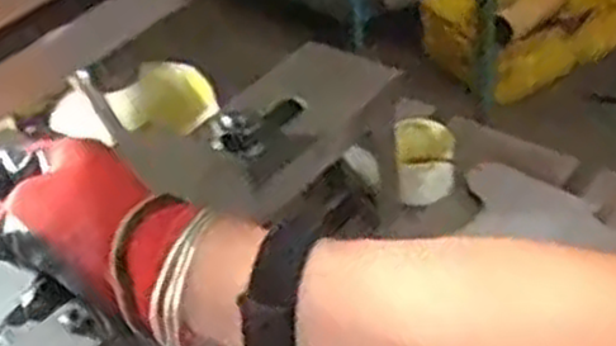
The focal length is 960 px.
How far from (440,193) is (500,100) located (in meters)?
1.523

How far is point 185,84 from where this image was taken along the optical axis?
34.00 inches

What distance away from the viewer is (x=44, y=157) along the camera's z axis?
0.468 m

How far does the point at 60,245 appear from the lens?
1.354 feet

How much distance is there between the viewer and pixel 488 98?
88.67 inches

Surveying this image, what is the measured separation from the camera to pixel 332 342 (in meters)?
0.381

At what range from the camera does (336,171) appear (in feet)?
2.657

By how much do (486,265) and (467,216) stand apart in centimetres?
48.2

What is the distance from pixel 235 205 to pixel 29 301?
9.20 inches

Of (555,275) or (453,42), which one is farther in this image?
(453,42)

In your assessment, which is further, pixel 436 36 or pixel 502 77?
pixel 436 36

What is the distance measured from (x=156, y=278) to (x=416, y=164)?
468 millimetres

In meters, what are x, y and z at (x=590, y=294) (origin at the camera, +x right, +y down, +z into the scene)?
(0.102, 0.044, 0.340)

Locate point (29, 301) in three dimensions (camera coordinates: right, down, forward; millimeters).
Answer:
(-126, 58, 459)

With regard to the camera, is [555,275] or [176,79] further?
[176,79]

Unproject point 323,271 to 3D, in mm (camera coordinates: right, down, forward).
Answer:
(6, 39, 382)

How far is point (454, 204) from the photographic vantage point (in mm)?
839

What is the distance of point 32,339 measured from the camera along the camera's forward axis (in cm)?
50.9

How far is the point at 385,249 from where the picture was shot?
1.246 ft

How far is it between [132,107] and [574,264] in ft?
1.965

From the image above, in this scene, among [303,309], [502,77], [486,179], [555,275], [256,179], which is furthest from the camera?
[502,77]

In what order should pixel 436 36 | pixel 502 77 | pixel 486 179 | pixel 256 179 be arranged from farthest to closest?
pixel 436 36 → pixel 502 77 → pixel 486 179 → pixel 256 179

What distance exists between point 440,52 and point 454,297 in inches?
84.17
